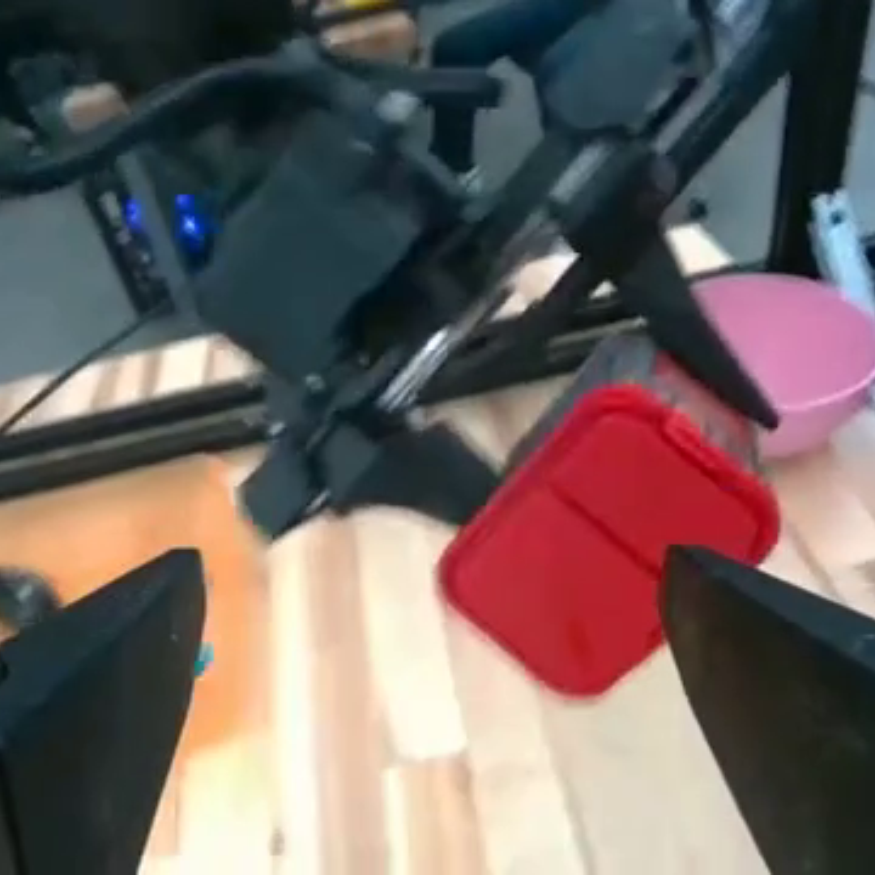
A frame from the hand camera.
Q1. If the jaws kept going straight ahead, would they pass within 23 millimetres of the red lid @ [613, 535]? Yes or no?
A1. No.

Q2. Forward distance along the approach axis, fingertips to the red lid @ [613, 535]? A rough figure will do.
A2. Roughly 2 inches.

